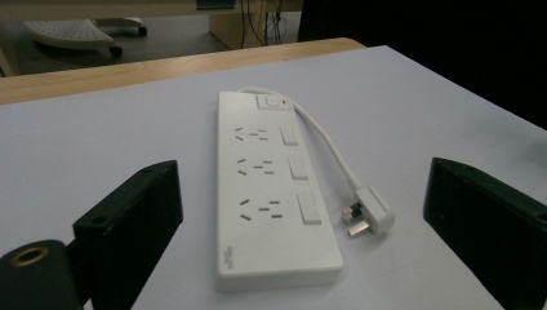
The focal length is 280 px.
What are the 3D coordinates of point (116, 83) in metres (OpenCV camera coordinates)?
(-0.211, -0.096, 0.374)

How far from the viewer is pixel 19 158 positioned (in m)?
0.239

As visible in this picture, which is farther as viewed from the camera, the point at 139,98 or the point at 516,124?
the point at 516,124

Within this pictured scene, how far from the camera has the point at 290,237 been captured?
0.650ft

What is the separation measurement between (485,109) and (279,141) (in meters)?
0.401

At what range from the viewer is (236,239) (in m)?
0.190

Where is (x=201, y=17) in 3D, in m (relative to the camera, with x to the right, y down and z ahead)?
(-0.589, -1.127, 2.281)

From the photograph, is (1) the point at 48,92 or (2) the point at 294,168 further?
(1) the point at 48,92

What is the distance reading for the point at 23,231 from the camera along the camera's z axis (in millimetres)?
195

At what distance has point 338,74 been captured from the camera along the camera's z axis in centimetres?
46.4

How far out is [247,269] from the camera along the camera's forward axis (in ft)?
0.579

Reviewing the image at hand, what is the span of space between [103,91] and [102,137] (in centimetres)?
8.5

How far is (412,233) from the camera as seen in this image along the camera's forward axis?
25.0 cm

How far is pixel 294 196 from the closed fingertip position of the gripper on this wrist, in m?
0.115

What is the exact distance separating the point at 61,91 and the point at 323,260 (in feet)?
1.195

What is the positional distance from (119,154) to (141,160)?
0.072 feet

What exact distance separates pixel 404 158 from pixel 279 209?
19.2 cm

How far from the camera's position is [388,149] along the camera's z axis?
1.104 ft

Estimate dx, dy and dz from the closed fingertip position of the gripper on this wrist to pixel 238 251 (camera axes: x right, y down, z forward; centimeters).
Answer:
(-3.3, 5.6, 7.1)

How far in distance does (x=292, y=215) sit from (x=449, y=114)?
35.1cm

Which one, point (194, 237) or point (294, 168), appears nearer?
point (194, 237)

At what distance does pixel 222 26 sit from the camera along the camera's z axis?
191.7cm

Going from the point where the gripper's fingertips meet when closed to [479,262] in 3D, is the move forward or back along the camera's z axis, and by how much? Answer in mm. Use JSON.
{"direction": "back", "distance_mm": 38}

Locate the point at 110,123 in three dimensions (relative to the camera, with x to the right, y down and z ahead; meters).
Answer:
(-0.169, -0.033, 0.288)

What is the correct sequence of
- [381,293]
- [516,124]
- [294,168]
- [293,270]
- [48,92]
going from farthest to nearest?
[516,124], [48,92], [294,168], [381,293], [293,270]

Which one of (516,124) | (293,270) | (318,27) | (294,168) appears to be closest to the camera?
(293,270)

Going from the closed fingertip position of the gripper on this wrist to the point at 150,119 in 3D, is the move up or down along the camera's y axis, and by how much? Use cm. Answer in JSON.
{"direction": "up", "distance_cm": 4.6}
